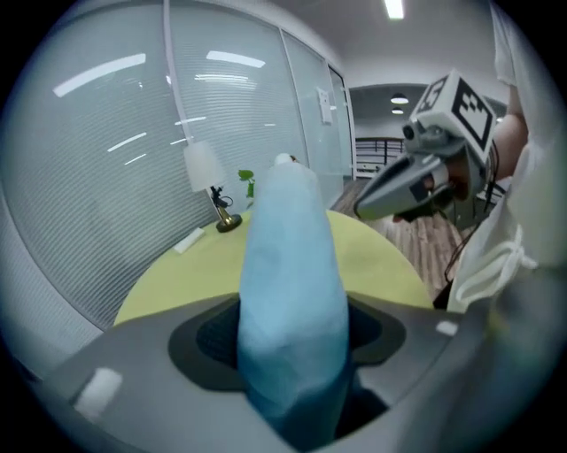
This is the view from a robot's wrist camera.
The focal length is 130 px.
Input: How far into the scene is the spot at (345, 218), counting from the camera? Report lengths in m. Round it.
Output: Roughly 0.46 metres from the viewpoint.
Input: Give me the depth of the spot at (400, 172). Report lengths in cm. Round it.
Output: It's roughly 13 centimetres from the lens.
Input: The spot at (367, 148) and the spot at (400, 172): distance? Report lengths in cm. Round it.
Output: Approximately 381 centimetres.
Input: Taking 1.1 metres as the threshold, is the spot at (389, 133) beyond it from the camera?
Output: yes
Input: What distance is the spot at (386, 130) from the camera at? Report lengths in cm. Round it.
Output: About 238 centimetres.
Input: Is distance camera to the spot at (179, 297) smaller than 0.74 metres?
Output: yes
